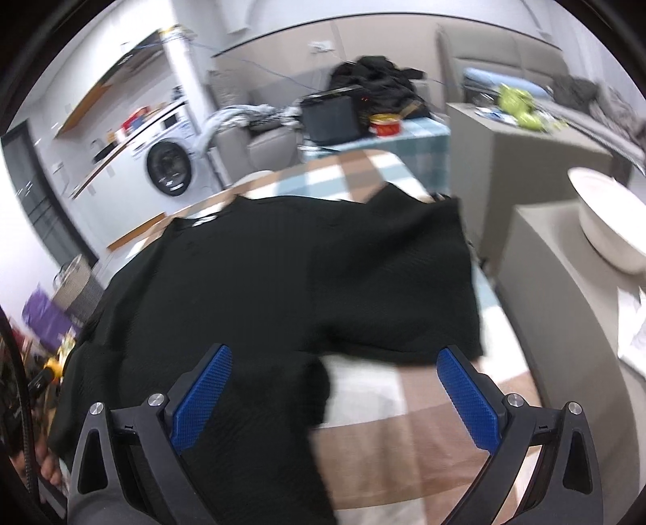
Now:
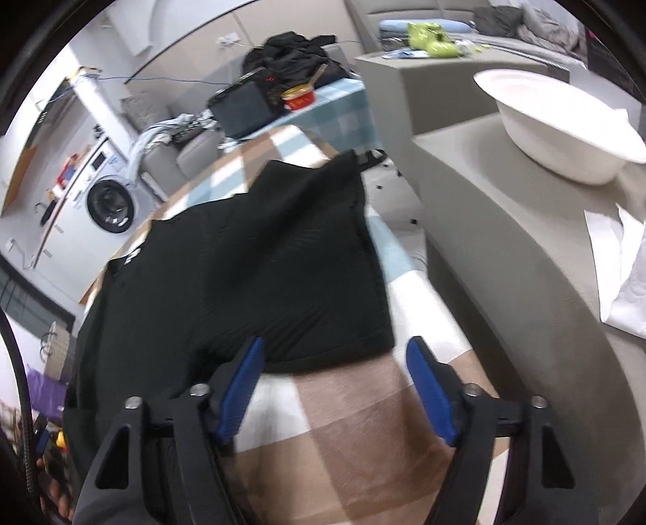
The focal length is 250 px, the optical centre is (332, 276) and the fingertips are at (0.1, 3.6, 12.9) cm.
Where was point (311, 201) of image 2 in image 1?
[425, 230]
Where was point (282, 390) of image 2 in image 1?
[385, 377]
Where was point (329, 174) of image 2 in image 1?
[440, 212]
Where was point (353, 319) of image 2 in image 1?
[453, 332]
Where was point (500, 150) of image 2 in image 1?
[573, 233]
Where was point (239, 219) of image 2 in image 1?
[354, 224]
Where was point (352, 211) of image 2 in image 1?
[459, 249]
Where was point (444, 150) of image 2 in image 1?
[539, 225]
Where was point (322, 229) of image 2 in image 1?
[437, 256]
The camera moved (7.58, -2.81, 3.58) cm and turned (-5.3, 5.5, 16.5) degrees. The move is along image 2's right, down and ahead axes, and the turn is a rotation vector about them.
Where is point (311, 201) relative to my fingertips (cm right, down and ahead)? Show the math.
In image 1: (425, 230)
Lens distortion: too large to triangulate
Depth by eye ≈ 22.2 cm
Right of the camera ≈ -1.9 cm
Down from the camera ≈ -7.0 cm
From the fingertips = (right, down, depth) - fingertips = (-1.9, -7.0, 22.2) - (0.1, 3.6, 12.9) = (-2.0, -10.6, 9.3) cm
Between the fingers? no
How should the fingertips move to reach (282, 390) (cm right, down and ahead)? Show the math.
In image 1: (385, 377)
Lens distortion: too large to triangulate
Depth by eye ≈ 15.2 cm
Right of the camera ≈ -3.4 cm
Down from the camera ≈ 7.6 cm
From the fingertips = (right, down, depth) - fingertips = (-3.4, 7.6, 15.2) - (0.1, 3.6, 12.9) = (-3.5, 4.0, 2.3) cm
Between the fingers? no
